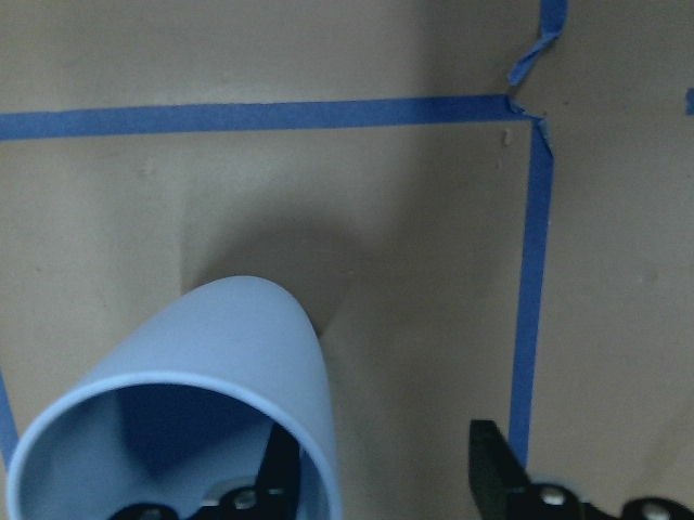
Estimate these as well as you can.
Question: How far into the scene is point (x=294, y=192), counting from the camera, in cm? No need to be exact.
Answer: 20 cm.

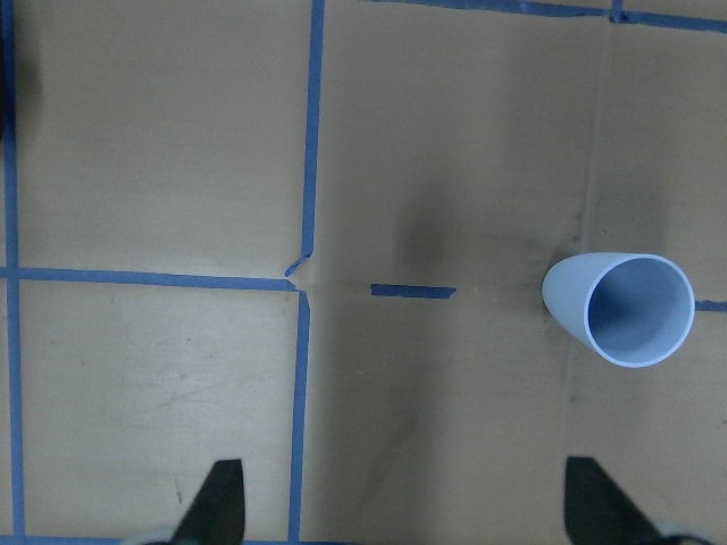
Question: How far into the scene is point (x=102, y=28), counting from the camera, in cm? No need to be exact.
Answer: 41 cm.

